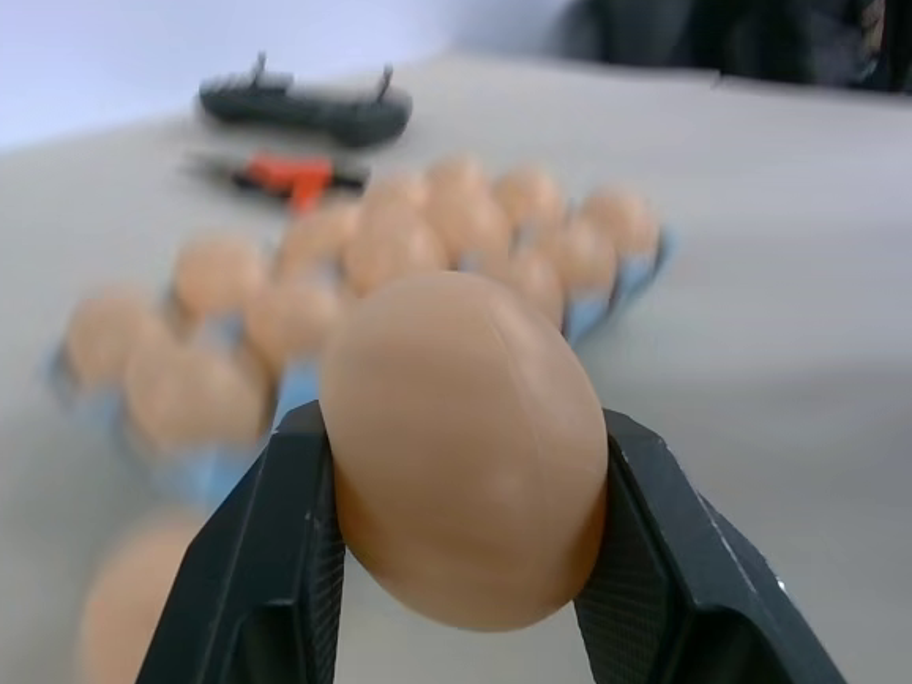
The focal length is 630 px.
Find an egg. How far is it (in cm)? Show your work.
Location: (461, 406)
Opposite edges: (336, 473), (605, 430)
Size in the image = sqrt((605 - 336)**2 + (473 - 430)**2) = 272 px
True size ~ 3.4 cm
Depth = focal length * true size / size in the image = 630 * 3.4 / 272 = 7.9 cm
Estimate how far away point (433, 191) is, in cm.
25.6
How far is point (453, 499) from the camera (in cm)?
7.1
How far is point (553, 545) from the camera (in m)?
0.072
